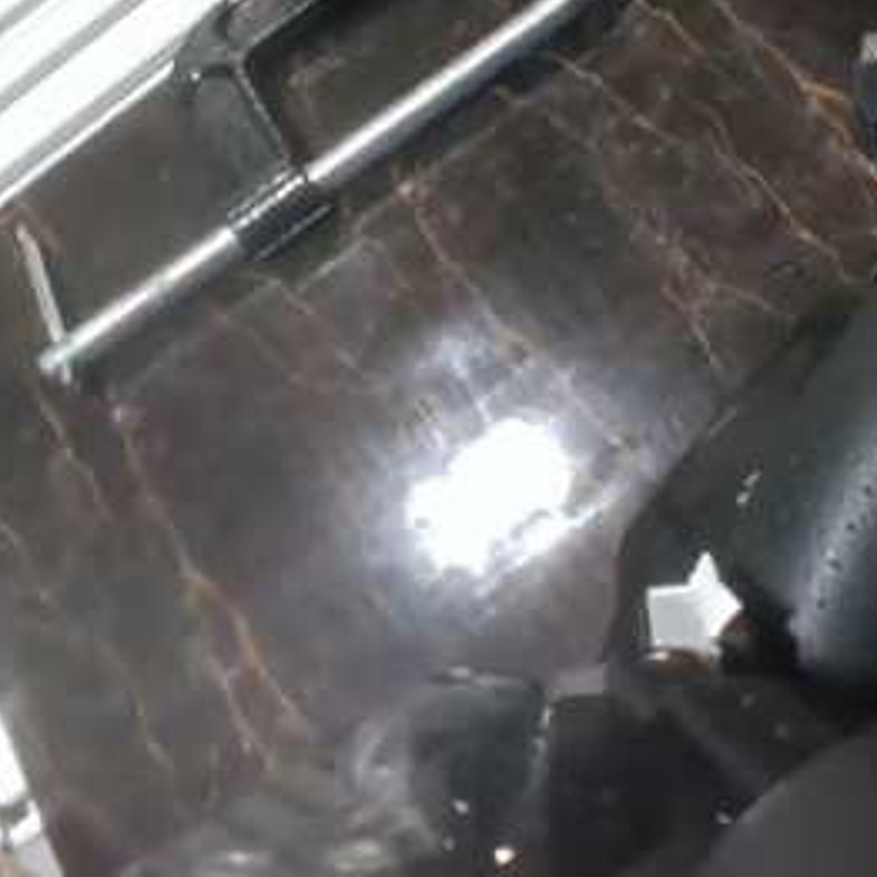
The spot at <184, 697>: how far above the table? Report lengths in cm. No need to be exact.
0 cm
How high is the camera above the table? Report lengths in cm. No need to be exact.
46 cm
